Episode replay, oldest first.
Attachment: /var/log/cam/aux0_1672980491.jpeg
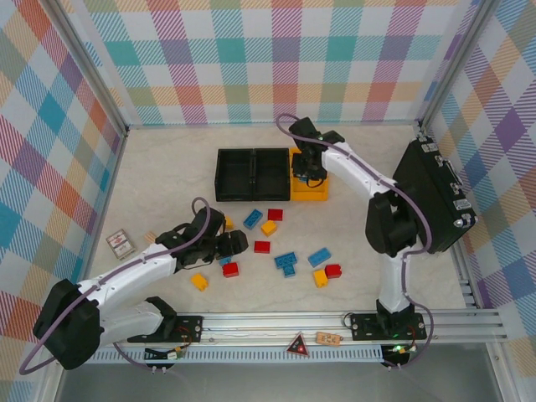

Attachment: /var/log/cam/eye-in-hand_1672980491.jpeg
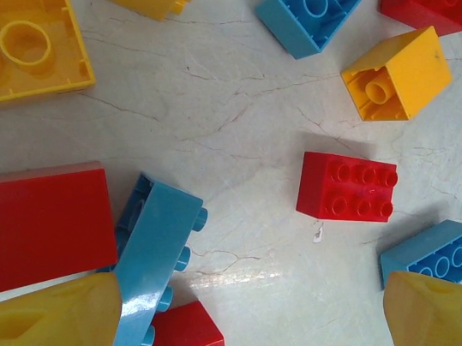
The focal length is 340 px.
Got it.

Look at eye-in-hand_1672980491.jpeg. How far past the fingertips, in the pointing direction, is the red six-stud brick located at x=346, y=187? The red six-stud brick located at x=346, y=187: 7.6 centimetres.
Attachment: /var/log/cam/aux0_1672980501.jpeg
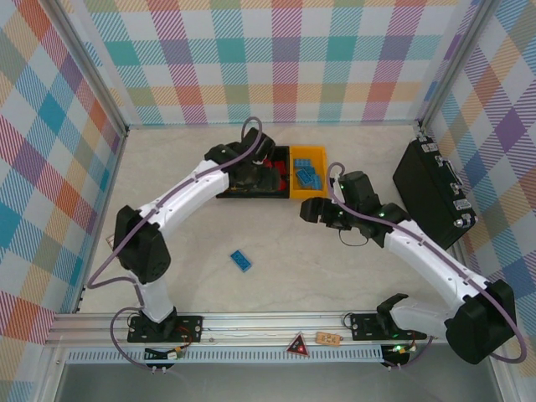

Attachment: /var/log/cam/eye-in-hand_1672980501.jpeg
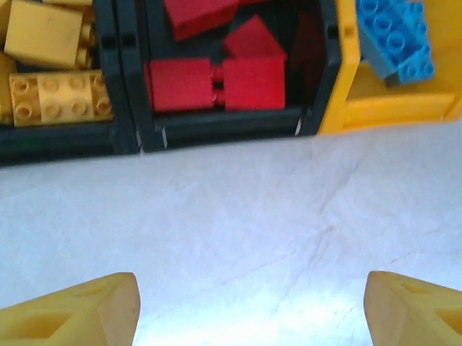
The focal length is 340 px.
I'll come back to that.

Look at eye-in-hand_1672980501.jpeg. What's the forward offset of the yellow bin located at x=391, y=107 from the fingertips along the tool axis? Roughly 16.2 centimetres.
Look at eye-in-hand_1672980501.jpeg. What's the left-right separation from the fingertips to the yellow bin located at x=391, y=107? For the yellow bin located at x=391, y=107: 10.0 centimetres right.
